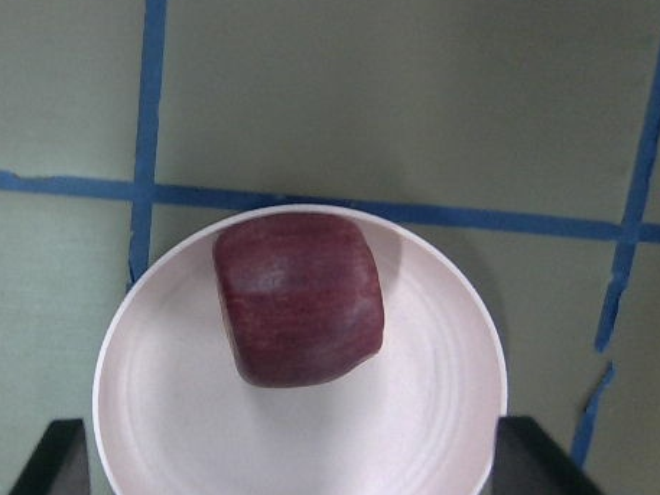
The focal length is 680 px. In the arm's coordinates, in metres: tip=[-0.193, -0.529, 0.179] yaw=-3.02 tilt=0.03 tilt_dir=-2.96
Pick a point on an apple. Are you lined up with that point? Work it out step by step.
Apple: pixel (301, 300)
Going straight down, the gripper lands at: (267, 325)
Offset right in the image ≈ 0.013 m
Offset up in the image ≈ 0.008 m
Image right, in the arm's axes = (cos(yaw), sin(yaw)) = (cos(-3.02), sin(-3.02)) = (-0.993, -0.121)
Image up, in the arm's axes = (-sin(yaw), cos(yaw)) = (0.121, -0.993)
Move = offset right × image right + offset up × image up = 0.013 × (-0.993, -0.121) + 0.008 × (0.121, -0.993) = (-0.012, -0.010) m
Target = tip + move = (-0.193, -0.529) + (-0.012, -0.010) = (-0.205, -0.539) m
Distance to move = √((-0.012)² + (-0.010)²) = 0.016 m
Lined up (within 0.02 m)? 0.016 < 0.02, so yes
